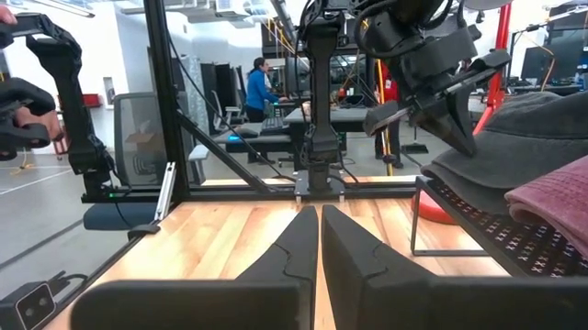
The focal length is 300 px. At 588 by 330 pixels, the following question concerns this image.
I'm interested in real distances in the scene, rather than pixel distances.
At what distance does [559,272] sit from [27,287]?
55.7cm

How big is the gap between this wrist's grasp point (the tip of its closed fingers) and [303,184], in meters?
0.668

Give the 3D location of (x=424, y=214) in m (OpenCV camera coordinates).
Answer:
(0.279, 0.100, 0.621)

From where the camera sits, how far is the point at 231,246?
21.67 inches

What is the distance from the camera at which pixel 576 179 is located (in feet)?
0.698

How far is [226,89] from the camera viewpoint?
14.905ft

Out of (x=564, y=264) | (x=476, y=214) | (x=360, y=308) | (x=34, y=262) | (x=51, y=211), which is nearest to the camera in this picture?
(x=360, y=308)

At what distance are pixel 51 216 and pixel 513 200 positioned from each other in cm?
352.2

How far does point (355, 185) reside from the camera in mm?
793

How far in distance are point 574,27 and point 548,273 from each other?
5197 mm

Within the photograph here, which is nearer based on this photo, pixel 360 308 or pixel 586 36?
pixel 360 308

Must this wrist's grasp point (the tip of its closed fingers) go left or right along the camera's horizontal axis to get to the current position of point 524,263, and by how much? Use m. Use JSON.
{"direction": "right", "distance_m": 0.177}

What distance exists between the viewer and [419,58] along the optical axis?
0.338 metres

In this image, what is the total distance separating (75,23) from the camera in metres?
4.175

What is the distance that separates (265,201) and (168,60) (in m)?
0.408

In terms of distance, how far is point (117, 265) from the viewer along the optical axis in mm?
504

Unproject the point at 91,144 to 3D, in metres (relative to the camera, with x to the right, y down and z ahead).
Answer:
(-0.510, -0.056, 0.750)

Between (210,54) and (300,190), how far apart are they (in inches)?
181.41

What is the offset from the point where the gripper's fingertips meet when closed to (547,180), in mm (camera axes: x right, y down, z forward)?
(190, -8, 123)

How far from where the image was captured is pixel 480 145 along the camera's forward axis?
0.348 meters

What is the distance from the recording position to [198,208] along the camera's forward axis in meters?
0.733

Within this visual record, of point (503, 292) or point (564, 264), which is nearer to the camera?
point (503, 292)

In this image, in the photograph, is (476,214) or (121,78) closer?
(476,214)

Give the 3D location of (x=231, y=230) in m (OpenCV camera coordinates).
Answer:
(-0.125, 0.132, 0.611)

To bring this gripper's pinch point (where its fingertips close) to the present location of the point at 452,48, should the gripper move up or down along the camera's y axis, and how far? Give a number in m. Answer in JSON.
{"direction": "up", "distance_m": 0.144}

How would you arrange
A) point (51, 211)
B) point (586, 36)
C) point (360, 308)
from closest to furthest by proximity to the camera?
1. point (360, 308)
2. point (51, 211)
3. point (586, 36)

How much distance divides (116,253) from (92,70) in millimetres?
4846
